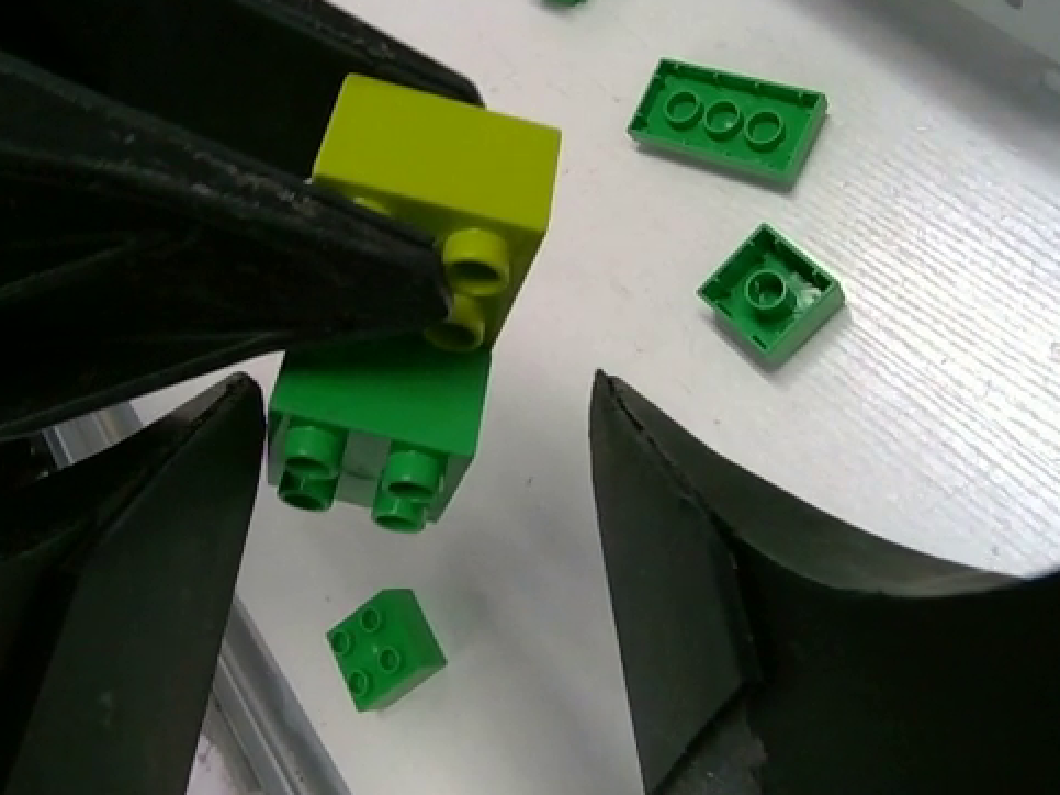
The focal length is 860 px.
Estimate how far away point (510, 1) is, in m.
0.39
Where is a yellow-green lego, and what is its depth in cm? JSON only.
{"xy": [464, 172], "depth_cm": 11.3}
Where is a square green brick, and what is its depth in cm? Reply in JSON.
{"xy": [771, 293], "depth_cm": 28.4}
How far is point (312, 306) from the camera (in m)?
0.12
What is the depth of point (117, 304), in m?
0.12
